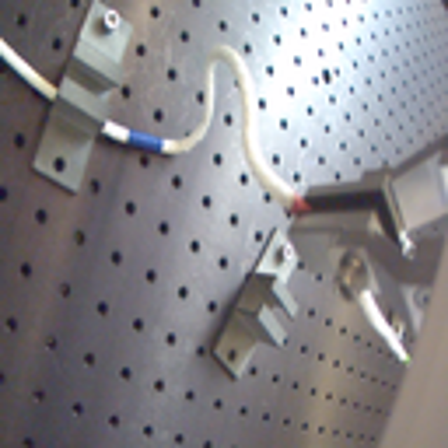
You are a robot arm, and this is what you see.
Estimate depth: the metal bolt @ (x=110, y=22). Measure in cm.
Approximately 20.3 cm

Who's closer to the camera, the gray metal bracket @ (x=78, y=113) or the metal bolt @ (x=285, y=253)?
The gray metal bracket

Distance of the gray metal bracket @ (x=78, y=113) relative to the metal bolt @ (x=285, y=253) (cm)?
Approximately 17.3 cm

